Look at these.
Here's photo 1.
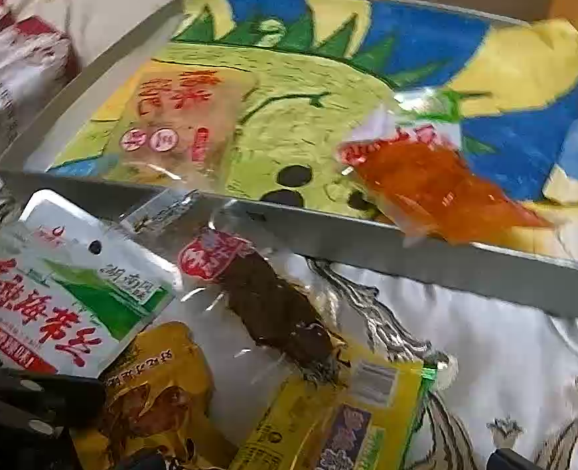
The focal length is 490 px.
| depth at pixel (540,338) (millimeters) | 187 |
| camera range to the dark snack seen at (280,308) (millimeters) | 180 |
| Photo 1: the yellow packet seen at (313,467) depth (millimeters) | 138 |
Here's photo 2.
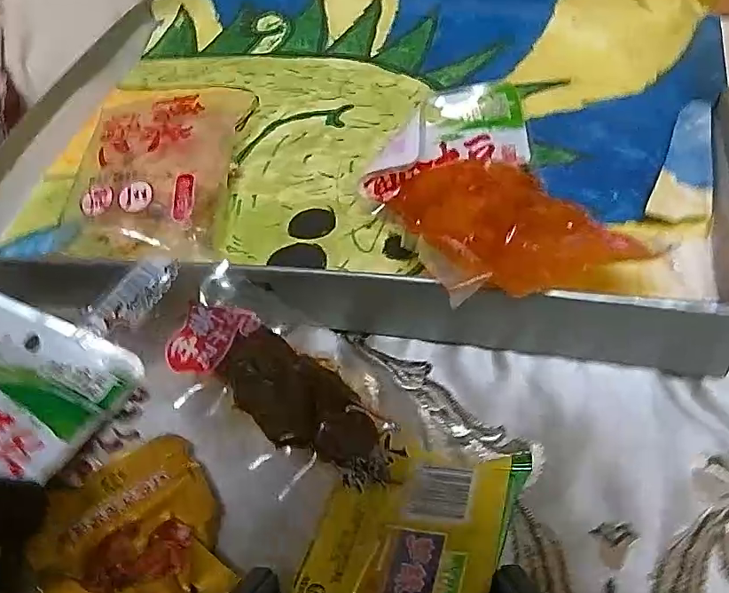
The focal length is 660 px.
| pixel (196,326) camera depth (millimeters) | 201 |
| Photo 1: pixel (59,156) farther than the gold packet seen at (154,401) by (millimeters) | 153 |
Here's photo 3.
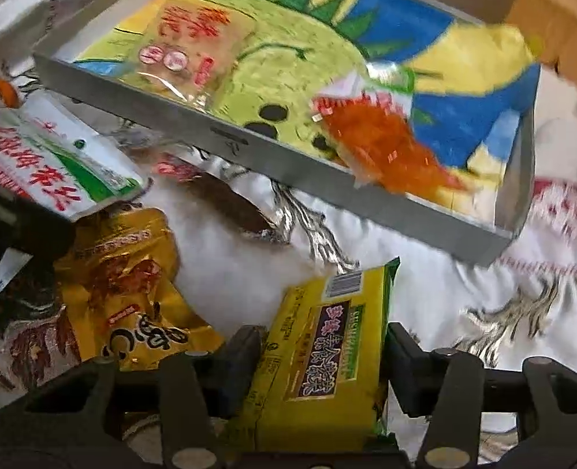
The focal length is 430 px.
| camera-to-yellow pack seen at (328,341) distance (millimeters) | 133 |
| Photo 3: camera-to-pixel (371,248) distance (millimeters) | 232 |
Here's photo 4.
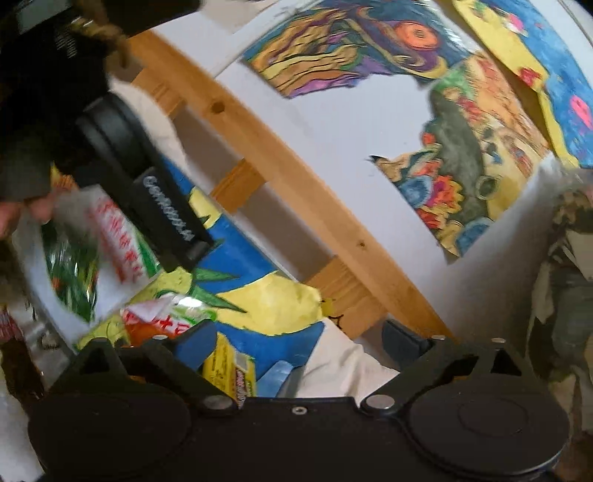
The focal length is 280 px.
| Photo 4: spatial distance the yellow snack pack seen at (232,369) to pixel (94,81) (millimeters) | 208 |
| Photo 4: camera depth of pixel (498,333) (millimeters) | 458 |
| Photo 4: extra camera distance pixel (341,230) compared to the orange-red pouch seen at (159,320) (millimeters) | 190 |
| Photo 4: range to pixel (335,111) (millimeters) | 400 |
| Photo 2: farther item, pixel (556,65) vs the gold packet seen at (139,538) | pixel (556,65) |
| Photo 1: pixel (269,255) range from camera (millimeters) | 229 |
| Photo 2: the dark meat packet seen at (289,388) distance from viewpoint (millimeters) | 183 |
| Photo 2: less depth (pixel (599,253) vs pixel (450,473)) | pixel (450,473) |
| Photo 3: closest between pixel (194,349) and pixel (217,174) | pixel (194,349) |
